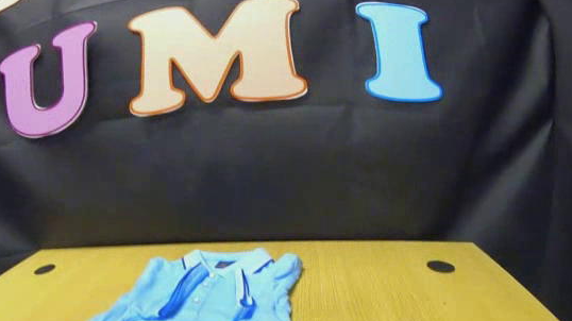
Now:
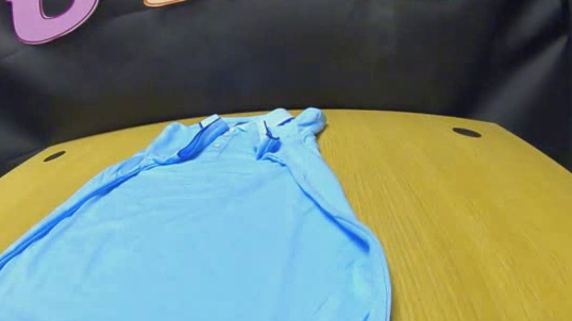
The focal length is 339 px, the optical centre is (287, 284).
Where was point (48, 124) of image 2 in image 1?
[40, 228]
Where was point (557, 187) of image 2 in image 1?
out of view
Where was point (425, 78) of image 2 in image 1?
[405, 200]
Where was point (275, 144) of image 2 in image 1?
[250, 307]
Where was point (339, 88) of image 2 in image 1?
[319, 218]
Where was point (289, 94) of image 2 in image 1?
[270, 224]
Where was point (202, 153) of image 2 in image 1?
[182, 310]
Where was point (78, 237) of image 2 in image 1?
out of view
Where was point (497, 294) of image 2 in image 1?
out of view
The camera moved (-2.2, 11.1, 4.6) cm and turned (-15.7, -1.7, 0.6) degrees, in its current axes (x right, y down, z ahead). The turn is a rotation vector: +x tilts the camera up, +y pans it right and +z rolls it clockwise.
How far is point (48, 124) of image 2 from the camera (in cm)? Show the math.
Match in image 1: (40, 228)
Lens distortion: too large to triangulate
Estimated depth ≈ 58.1 cm
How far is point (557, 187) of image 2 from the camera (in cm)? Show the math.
Match in image 1: out of view, so can't triangulate
Estimated depth ≈ 33.5 cm
